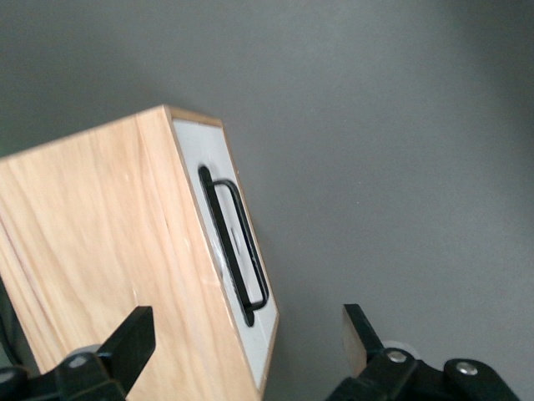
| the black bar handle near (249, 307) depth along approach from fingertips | 22.5 cm |
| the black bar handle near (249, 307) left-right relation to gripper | Left |
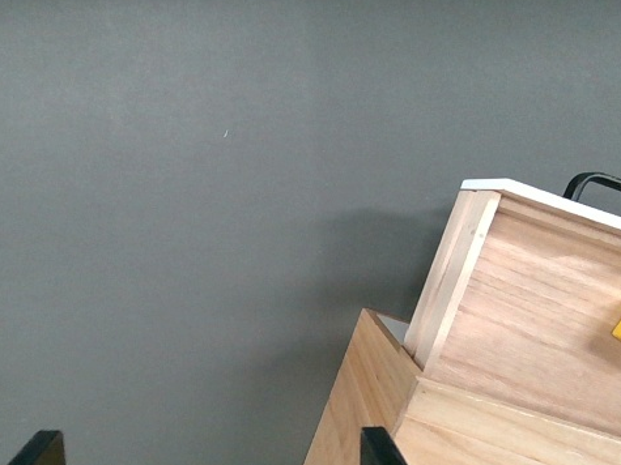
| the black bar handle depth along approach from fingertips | 27.2 cm |
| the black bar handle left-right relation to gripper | Right |
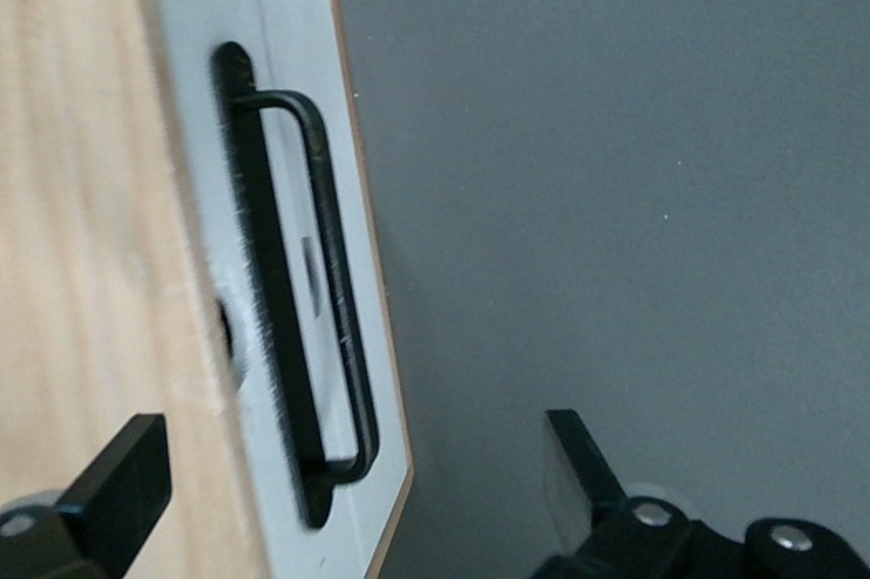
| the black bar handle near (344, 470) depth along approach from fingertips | 10.5 cm |
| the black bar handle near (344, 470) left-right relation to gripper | Left |
